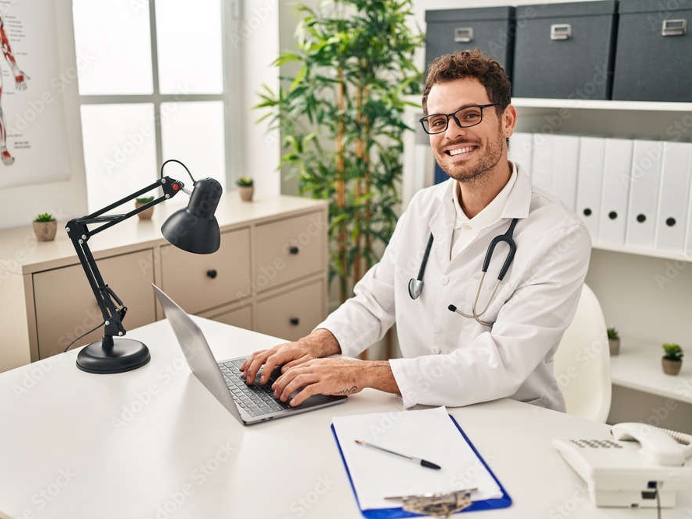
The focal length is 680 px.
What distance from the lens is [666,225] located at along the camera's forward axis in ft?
7.66

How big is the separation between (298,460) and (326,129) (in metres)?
2.60

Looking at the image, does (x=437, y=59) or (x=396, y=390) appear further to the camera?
(x=437, y=59)

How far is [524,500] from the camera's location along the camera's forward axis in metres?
1.08

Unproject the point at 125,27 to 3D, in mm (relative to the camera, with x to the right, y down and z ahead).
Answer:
(-900, -948, 2801)

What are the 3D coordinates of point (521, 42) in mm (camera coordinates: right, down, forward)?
(647, -802, 2515)

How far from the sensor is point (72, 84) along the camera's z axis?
2.53 meters

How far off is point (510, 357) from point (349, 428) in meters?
0.39

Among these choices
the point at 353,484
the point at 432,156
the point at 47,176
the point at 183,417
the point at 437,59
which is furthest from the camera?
the point at 432,156

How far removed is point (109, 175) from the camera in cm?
284

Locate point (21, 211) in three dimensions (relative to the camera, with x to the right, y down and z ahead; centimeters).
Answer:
(-114, -17, 242)

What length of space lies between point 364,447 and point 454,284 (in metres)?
0.60

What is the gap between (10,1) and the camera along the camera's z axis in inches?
89.0

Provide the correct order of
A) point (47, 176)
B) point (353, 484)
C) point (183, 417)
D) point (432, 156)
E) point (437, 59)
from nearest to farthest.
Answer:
point (353, 484) < point (183, 417) < point (437, 59) < point (47, 176) < point (432, 156)

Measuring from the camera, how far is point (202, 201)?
4.65ft

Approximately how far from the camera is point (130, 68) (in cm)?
287

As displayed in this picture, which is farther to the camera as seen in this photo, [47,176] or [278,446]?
[47,176]

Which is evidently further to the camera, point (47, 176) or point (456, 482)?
point (47, 176)

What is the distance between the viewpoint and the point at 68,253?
2.04 metres

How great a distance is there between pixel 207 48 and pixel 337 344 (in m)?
2.03

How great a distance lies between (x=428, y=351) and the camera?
1.79 m

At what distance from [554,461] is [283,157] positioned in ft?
7.59

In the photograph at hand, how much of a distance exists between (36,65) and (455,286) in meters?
1.67
